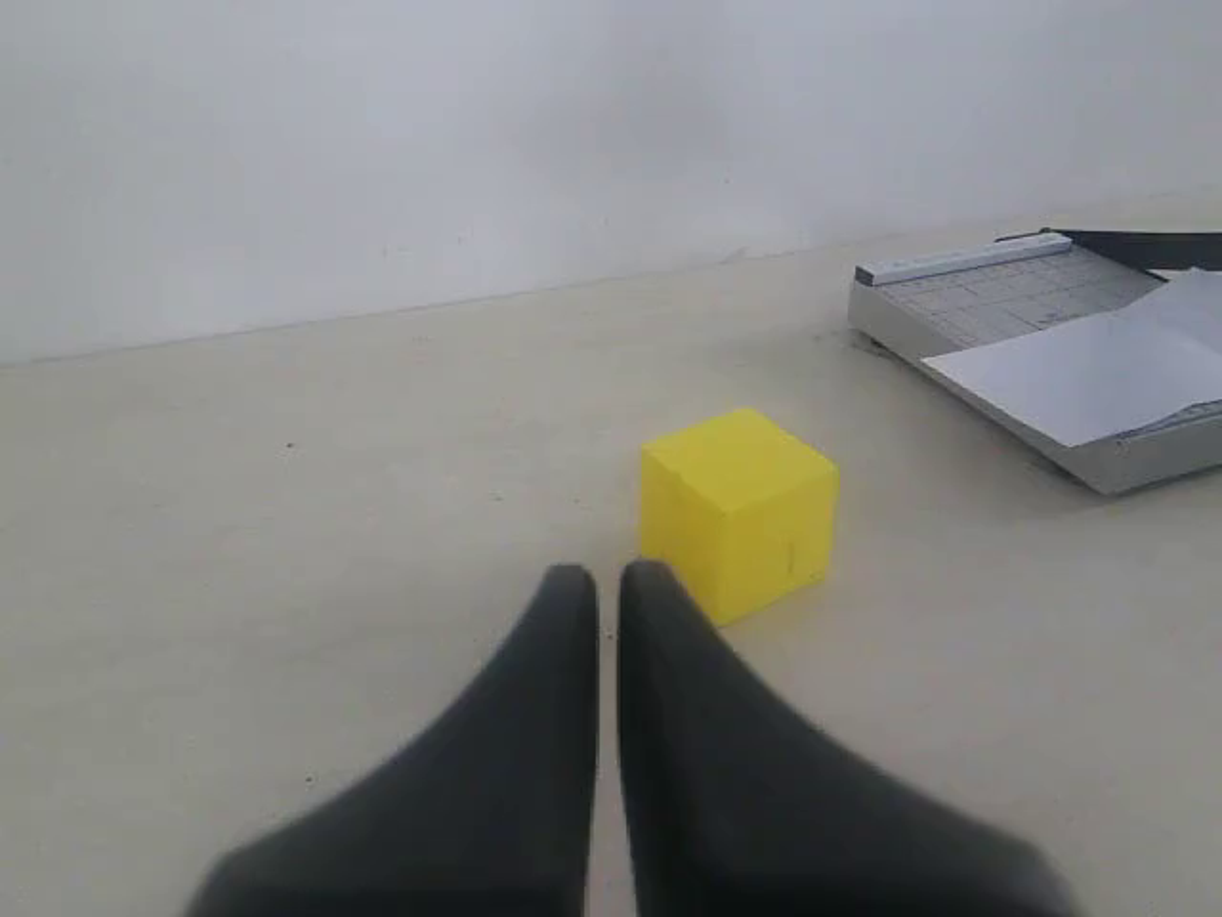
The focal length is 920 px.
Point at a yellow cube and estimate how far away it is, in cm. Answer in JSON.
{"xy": [736, 495], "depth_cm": 36.8}
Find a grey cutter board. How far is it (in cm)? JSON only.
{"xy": [940, 314], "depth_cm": 56.5}
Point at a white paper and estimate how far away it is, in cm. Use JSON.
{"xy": [1083, 381], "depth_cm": 49.1}
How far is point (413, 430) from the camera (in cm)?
51.7
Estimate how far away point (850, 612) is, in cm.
39.6
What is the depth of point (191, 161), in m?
0.58
